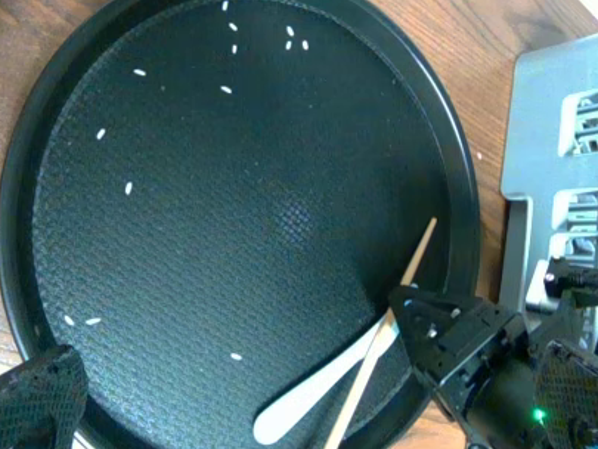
Using the gripper's own axes, the move from the fingertips to the white spoon is 1.5 cm left, 19.8 cm down and 16.0 cm forward.
The lateral correction needed for the textured round black tray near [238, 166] is to the left.
To be level with the textured round black tray, the gripper must still advance 22.8 cm.
